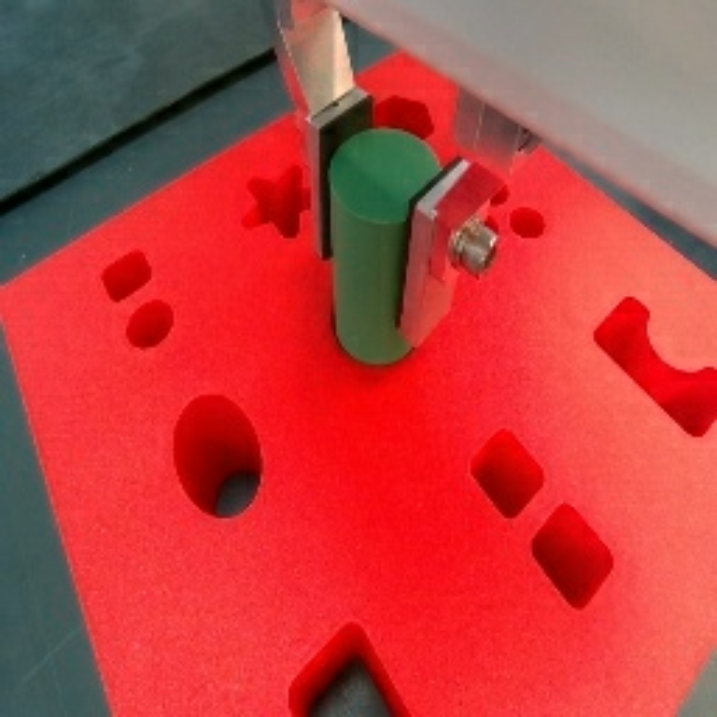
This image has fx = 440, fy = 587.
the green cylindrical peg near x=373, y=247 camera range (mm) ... 122
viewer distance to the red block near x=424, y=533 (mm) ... 130
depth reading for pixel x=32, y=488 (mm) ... 193
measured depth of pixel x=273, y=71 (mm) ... 348
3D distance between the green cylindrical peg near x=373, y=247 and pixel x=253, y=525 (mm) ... 72
